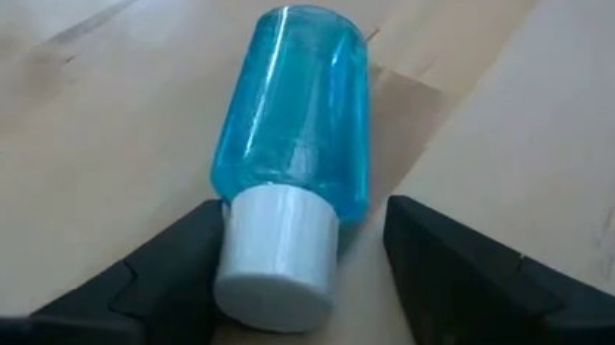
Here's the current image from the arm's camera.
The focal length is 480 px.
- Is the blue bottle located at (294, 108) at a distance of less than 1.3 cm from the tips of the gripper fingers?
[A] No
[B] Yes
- A
